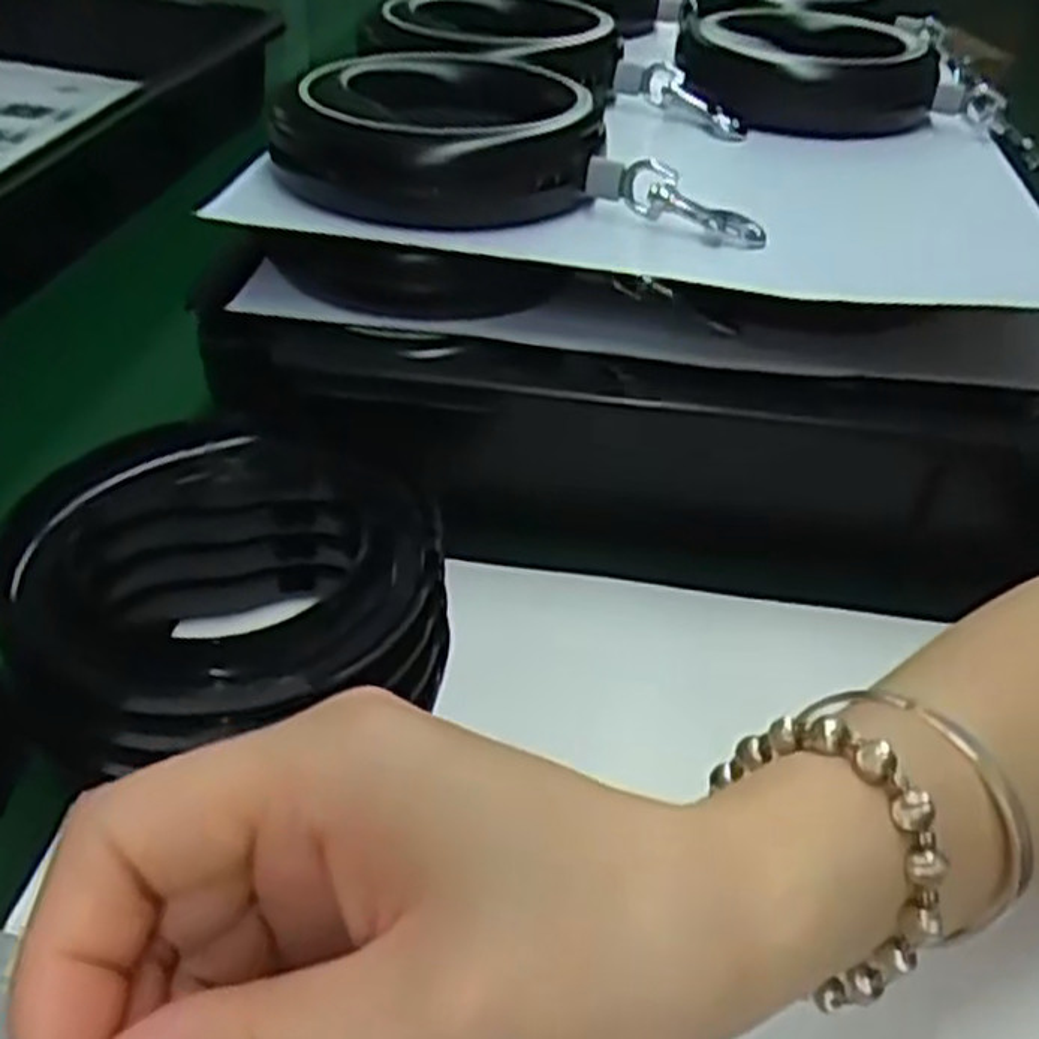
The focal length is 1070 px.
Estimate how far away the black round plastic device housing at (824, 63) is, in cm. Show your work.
Edges: (675, 55), (936, 90)
True size: about 13.6 cm
Size in the image = sqrt((936 - 675)^2 + (90 - 55)^2) = 263 px
Depth = focal length * true size / size in the image = 1070 * 13.6 / 263 = 55.3 cm
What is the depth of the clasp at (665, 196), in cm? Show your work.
Edges: (623, 170), (764, 246)
True size: about 6.1 cm
Size in the image = sqrt((764 - 623)^2 + (246 - 170)^2) = 160 px
Depth = focal length * true size / size in the image = 1070 * 6.1 / 160 = 40.8 cm
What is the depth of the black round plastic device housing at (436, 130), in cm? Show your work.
Edges: (270, 141), (604, 141)
True size: about 13.4 cm
Size in the image = 604 - 270 = 334 px
Depth = focal length * true size / size in the image = 1070 * 13.4 / 334 = 42.9 cm
